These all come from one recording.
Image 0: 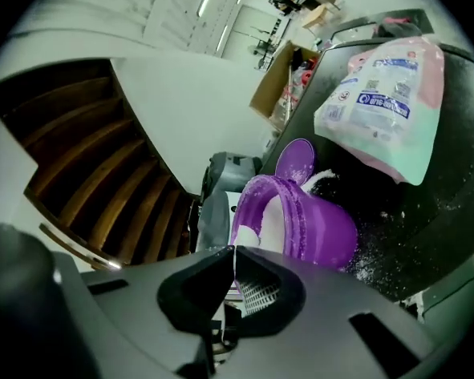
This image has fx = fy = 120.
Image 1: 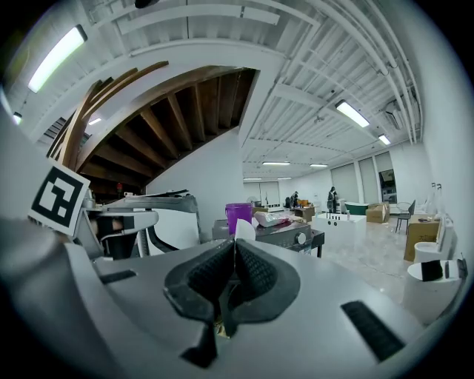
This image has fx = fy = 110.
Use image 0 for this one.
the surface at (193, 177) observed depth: 163.7 cm
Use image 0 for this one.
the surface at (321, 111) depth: 15.5 cm
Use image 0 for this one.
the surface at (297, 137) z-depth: 34.0 cm
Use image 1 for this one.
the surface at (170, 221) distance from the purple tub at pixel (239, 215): 41.0 cm
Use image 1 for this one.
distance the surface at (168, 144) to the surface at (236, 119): 133.9 cm
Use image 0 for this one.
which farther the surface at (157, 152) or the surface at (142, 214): The surface at (157, 152)
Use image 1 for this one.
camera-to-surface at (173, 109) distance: 88.7 cm
